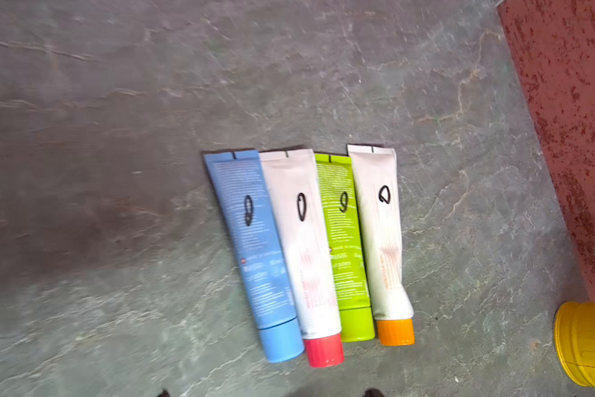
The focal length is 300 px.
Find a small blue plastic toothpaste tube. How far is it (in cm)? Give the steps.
Position in the image: (234, 169)
Endpoints: (229, 151), (293, 357)
Size in pixels = sqrt((293 - 229)^2 + (357 - 151)^2) = 216 px
Real size ≈ 15.1 cm
Distance from the camera = focal length * real size / size in pixels = 300 * 15.1 / 216 = 21.0 cm
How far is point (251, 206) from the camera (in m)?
0.225
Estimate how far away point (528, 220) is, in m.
0.377
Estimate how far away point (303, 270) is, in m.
0.224
